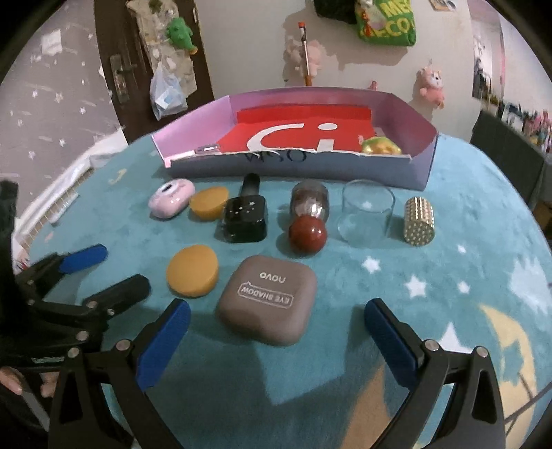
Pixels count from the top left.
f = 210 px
Q1. On a centred gripper, which side is a bumper pad against the gold studded cylinder at x=418, y=211 least needed, right or left? Return JSON.
A1. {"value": "left"}

Q2. If a camera's view just spans the brown compact case at x=267, y=299, would the dark red ball at that same distance fit inside it too? Return JSON.
A2. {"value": "yes"}

Q3. With a single light equally far from each, which of the dark red ball or the brown compact case at x=267, y=299 would shade a tinier patch of the surface behind it? Return JSON.
A3. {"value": "the dark red ball"}

Q4. If the arm picks up the gold studded cylinder at x=418, y=211 and sets it down on the dark red ball, is its sideways motion in the image leftward? Return JSON.
A4. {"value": "yes"}

